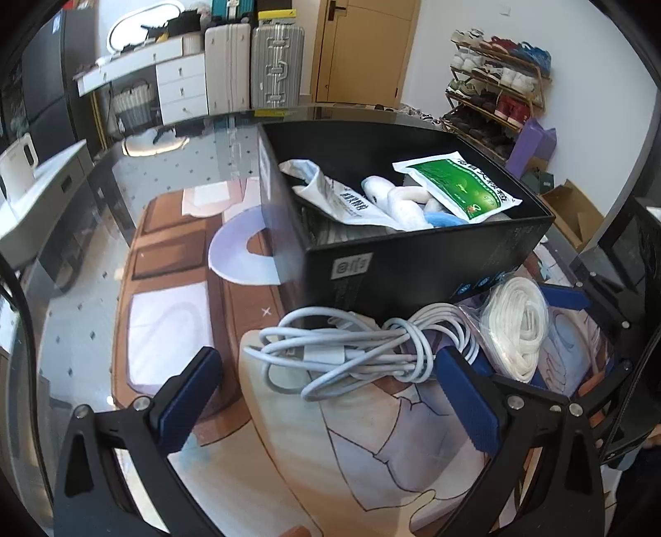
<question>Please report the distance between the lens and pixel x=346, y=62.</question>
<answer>It's 65.8 inches away.</answer>
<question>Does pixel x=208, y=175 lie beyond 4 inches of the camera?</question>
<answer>yep</answer>
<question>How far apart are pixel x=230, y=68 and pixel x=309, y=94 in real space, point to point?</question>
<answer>roughly 35.6 inches</answer>
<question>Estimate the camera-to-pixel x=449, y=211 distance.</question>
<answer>Somewhere near 5.5 inches.</answer>
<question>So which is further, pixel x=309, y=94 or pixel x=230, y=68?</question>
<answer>Pixel x=309, y=94 sits farther back.</answer>
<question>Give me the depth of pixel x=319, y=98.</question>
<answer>About 75.7 inches.</answer>
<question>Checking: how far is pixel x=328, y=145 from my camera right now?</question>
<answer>About 6.3 inches.</answer>
